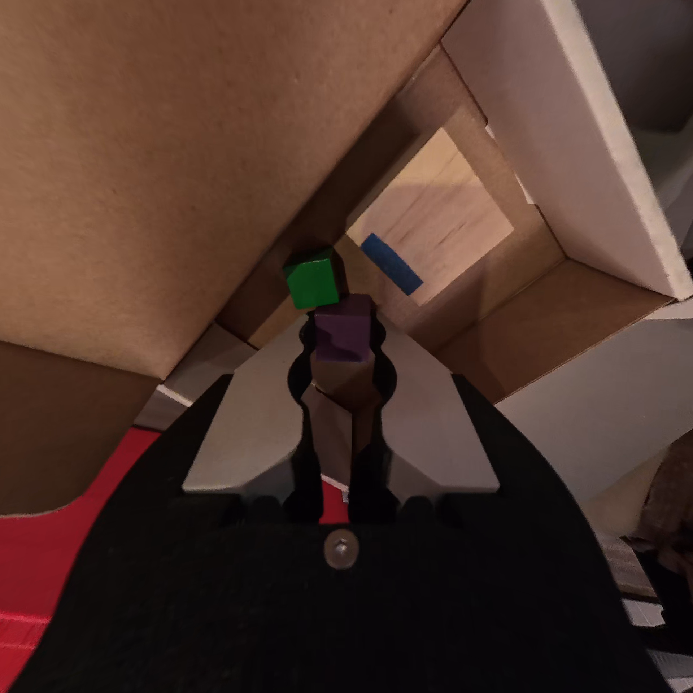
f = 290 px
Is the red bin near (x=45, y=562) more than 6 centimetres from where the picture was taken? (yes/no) Yes.
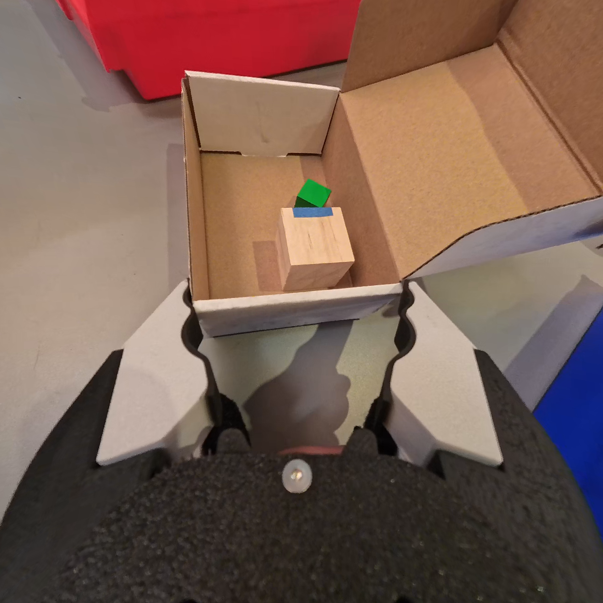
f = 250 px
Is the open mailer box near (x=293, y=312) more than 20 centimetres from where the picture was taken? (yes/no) No.
